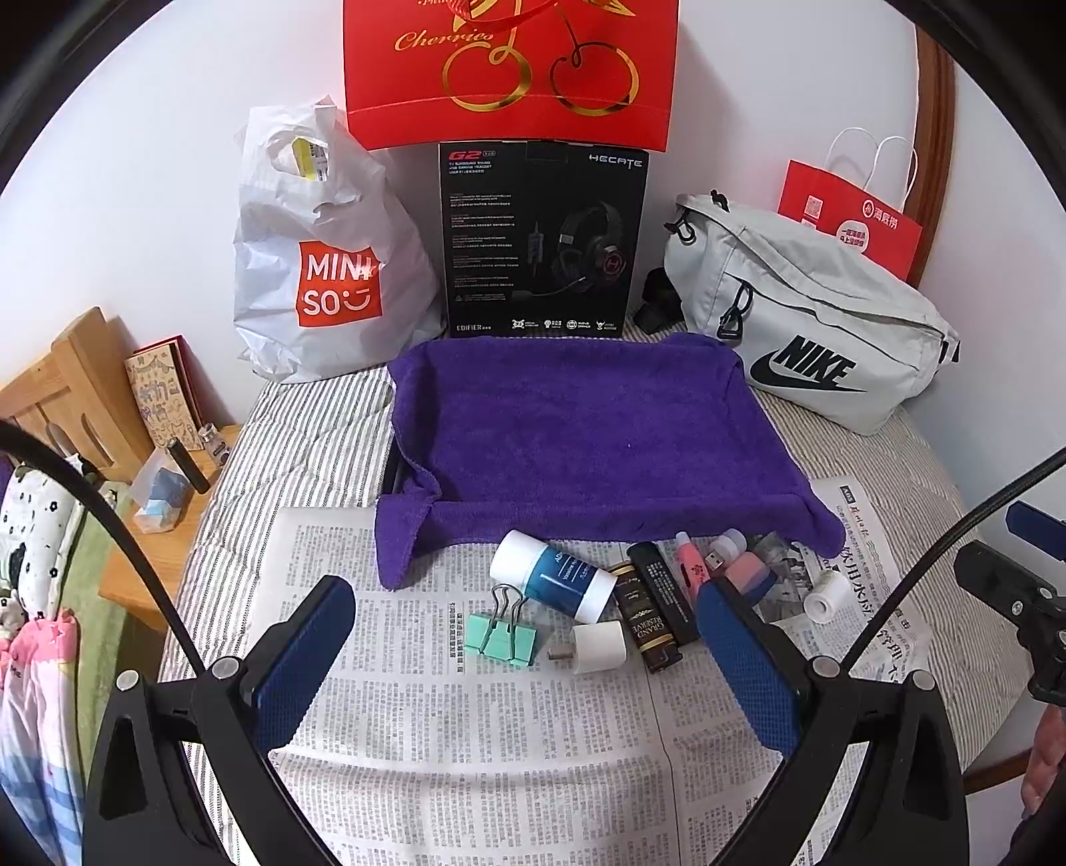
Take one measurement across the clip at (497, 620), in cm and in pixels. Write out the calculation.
Physical size: about 3.6 cm
Edge pixels: (476, 614), (536, 632)
Apparent size = sqrt((536 - 476)^2 + (632 - 614)^2) = 63 px
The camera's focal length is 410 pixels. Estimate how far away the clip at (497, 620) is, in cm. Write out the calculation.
Distance from the camera = focal length * physical size / apparent size = 410 * 3.6 / 63 = 23.4 cm
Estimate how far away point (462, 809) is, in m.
0.161
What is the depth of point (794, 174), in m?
0.362
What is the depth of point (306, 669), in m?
0.075
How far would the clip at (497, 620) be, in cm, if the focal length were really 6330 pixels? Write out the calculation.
Distance from the camera = focal length * physical size / apparent size = 6330 * 3.6 / 63 = 361.7 cm
